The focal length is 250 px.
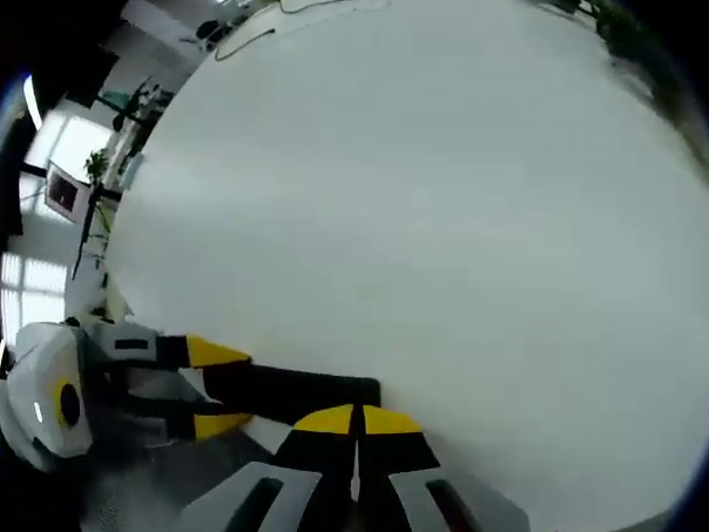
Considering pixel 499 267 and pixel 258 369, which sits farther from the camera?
pixel 258 369

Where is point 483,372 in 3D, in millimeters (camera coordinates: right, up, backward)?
(70, -57, -113)

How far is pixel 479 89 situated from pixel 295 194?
176mm

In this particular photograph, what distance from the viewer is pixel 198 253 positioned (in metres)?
0.22

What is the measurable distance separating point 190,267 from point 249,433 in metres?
0.17

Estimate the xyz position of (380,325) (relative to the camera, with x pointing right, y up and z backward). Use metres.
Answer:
(0.015, -0.034, -0.139)

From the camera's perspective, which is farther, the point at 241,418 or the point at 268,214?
the point at 268,214

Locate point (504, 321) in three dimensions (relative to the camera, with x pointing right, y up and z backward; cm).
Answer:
(8.1, -2.8, -11.5)

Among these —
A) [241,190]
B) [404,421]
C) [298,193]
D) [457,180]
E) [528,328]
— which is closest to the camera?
[404,421]

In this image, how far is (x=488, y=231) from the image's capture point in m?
0.13

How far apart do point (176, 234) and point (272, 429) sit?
248 millimetres

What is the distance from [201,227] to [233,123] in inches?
5.78

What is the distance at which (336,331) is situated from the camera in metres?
0.15

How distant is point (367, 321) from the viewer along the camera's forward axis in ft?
0.47

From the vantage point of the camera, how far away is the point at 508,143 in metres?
0.13

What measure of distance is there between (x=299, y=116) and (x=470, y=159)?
0.16 m

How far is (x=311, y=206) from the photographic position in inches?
6.88

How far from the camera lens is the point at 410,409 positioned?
12.3 centimetres

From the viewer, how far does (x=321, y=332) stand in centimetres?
15.2

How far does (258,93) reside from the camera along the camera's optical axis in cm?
25.4

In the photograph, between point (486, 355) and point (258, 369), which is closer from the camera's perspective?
point (486, 355)

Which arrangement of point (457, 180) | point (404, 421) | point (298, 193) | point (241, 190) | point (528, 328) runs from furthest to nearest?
point (241, 190), point (298, 193), point (457, 180), point (528, 328), point (404, 421)

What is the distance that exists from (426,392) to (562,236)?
0.407ft
